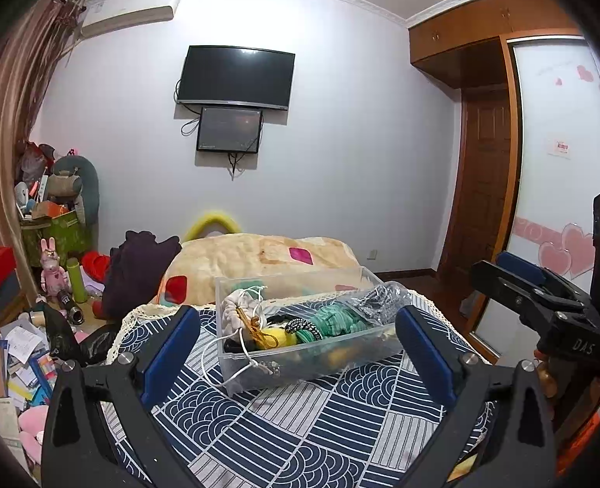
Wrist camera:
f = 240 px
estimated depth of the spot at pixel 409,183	1.87 metres
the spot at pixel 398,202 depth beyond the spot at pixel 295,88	0.52 metres
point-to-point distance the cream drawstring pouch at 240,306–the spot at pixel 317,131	1.52 metres
